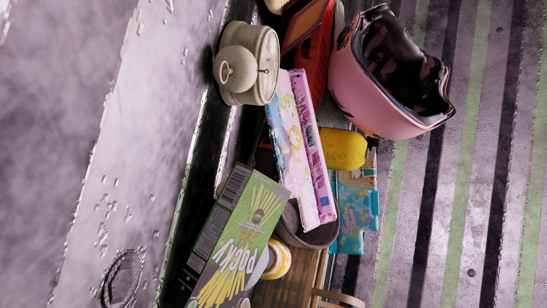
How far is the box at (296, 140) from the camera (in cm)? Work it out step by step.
Edges: (279, 69), (315, 227)
Actual size ~ 23.0 cm
Size in pixels = sqrt((315 - 279)**2 + (227 - 69)**2) = 162 px
Focal length ~ 390 px
Depth = focal length * actual size / size in pixels = 390 * 23.0 / 162 = 55.4 cm
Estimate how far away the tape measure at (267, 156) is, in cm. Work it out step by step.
Edges: (266, 137), (274, 180)
Actual size ~ 6.5 cm
Size in pixels = sqrt((274 - 266)**2 + (180 - 137)**2) = 44 px
Depth = focal length * actual size / size in pixels = 390 * 6.5 / 44 = 57.6 cm
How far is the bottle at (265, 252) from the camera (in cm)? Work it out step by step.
Edges: (225, 179), (255, 284)
Actual size ~ 13.3 cm
Size in pixels = sqrt((255 - 225)**2 + (284 - 179)**2) = 109 px
Depth = focal length * actual size / size in pixels = 390 * 13.3 / 109 = 47.6 cm
